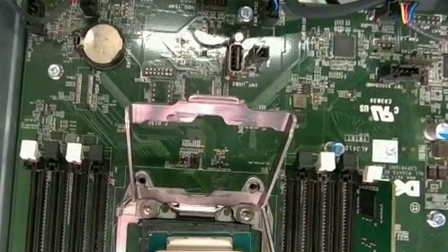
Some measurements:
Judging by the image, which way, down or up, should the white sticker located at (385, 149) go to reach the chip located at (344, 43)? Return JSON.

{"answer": "up"}

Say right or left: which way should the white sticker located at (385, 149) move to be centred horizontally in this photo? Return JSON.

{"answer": "left"}

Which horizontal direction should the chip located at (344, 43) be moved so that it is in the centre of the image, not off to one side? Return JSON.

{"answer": "left"}

